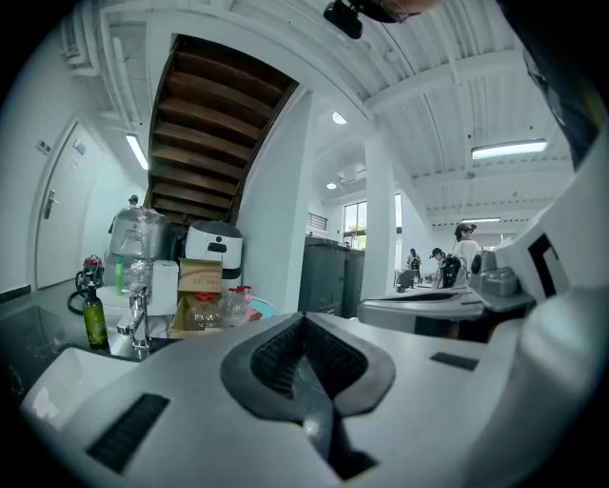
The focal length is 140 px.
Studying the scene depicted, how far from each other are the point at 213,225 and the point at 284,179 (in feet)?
2.453

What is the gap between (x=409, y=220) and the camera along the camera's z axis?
208.08 inches

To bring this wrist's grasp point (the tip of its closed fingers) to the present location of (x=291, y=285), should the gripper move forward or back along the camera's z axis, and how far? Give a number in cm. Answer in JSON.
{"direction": "forward", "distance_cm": 68.9}

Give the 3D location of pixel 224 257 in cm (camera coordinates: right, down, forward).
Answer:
(-70.9, 13.1, 115.6)

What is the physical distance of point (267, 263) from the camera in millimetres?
1025

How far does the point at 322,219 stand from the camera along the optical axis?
21.353 feet

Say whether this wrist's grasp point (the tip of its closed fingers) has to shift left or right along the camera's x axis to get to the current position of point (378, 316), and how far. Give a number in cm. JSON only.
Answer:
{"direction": "right", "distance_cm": 5.3}

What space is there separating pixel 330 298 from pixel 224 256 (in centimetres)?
98.6

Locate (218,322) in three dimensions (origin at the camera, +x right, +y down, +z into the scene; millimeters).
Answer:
(-570, 525, 788)

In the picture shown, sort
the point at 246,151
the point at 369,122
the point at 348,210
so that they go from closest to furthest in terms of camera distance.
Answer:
the point at 369,122
the point at 246,151
the point at 348,210

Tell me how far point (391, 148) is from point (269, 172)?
1.600 m

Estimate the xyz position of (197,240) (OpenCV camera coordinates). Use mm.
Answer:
(-915, -19, 1054)

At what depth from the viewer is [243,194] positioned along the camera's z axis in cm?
225.5

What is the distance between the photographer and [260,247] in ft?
3.927

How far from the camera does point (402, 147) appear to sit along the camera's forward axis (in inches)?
66.22

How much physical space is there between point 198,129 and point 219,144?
1.020 feet

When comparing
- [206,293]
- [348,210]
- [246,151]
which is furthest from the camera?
[348,210]

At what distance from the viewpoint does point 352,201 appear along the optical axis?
6.428 meters

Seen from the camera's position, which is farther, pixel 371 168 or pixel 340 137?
pixel 340 137

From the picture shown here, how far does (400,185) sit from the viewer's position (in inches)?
90.16

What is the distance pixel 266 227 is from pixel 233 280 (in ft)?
1.972

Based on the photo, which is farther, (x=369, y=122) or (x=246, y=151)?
(x=246, y=151)

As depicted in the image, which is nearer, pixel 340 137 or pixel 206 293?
pixel 206 293

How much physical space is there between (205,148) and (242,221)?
1064mm

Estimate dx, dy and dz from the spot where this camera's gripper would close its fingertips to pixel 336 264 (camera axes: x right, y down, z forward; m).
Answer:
(0.267, 0.136, 1.121)

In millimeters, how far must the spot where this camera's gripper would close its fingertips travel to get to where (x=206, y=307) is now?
998

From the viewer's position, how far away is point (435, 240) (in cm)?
439.2
